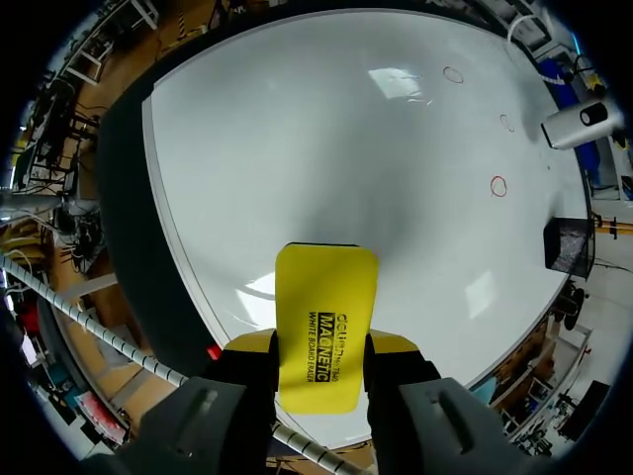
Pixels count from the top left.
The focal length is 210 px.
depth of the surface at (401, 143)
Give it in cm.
16.9
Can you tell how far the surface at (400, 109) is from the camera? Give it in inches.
6.5
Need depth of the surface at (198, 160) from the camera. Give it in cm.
16.4
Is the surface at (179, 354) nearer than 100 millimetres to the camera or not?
no
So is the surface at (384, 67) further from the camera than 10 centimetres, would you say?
yes
